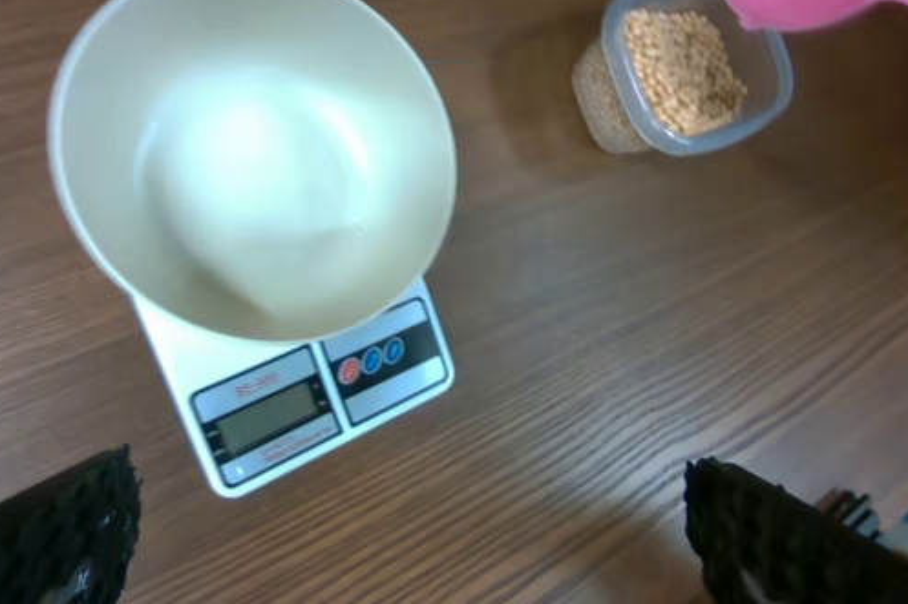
[INFO] the red button at column 349, row 367 z-depth: 33.6 cm
[INFO] the white scale at column 276, row 402 z-depth: 31.8 cm
[INFO] the bowl at column 253, row 137 z-depth: 31.0 cm
